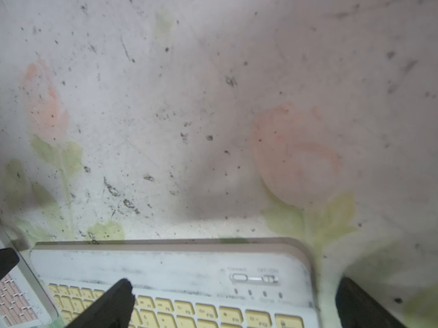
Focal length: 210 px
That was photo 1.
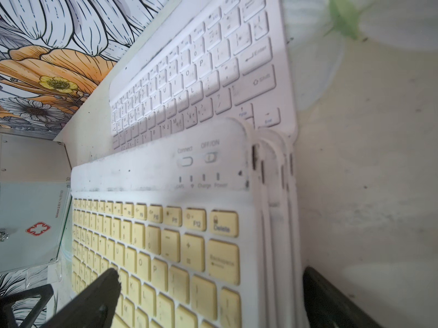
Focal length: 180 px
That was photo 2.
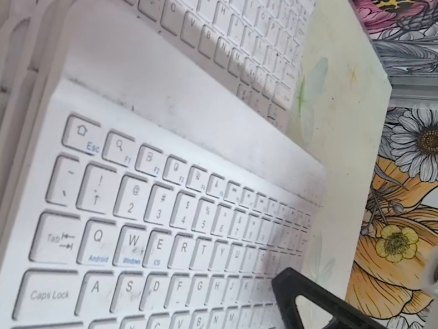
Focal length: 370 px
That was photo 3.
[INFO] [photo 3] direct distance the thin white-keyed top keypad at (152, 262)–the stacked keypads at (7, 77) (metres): 0.09
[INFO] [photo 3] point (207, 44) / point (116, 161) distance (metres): 0.12
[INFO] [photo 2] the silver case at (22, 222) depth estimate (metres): 0.34
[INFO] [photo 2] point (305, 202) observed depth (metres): 0.11
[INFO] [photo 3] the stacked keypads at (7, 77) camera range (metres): 0.11
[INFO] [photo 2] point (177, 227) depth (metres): 0.10
